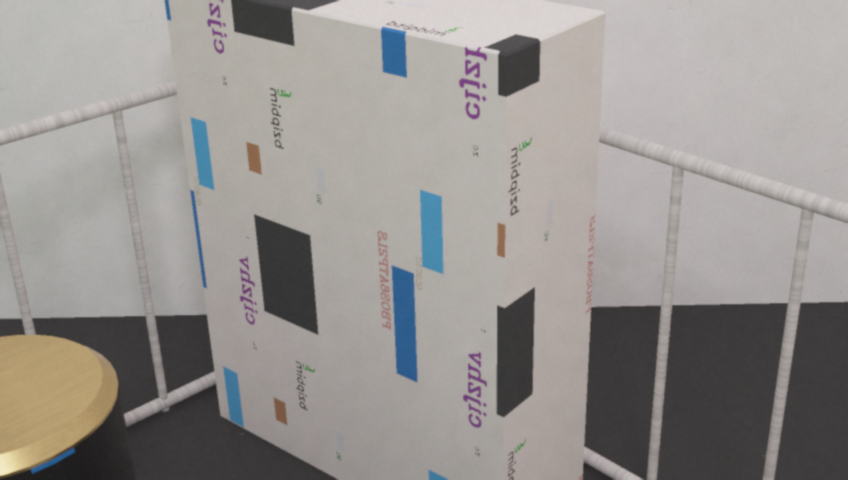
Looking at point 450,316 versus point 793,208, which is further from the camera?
point 793,208

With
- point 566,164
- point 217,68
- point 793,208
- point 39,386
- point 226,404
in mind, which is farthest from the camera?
point 793,208

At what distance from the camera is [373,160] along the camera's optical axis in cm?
37.5

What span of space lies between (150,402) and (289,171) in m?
0.159

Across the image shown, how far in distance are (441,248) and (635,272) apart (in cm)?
22.9

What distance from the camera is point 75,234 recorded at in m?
0.565

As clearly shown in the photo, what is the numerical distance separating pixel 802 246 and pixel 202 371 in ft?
0.990

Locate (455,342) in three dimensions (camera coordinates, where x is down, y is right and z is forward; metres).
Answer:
(0.036, 0.011, 0.383)

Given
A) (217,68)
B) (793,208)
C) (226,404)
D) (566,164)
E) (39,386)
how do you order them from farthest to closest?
(793,208) > (226,404) > (217,68) > (566,164) > (39,386)

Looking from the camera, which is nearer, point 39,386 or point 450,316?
point 39,386

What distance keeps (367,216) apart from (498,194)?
6.2 centimetres

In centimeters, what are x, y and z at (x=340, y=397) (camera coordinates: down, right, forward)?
(6.3, -3.3, 43.9)

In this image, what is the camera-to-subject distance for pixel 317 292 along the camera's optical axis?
423 mm

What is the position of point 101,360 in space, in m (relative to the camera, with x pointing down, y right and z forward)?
(0.038, -0.102, 0.349)

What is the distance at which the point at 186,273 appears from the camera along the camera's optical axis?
57.5cm

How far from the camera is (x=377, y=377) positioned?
419mm

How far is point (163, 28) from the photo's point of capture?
1.691ft

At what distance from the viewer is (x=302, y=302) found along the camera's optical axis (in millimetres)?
431

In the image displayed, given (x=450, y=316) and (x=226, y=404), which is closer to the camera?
(x=450, y=316)

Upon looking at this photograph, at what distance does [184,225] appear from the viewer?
562mm

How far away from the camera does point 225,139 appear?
42.4 cm

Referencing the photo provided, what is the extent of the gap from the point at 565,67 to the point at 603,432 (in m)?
0.198

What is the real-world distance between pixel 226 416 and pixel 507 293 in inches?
7.61
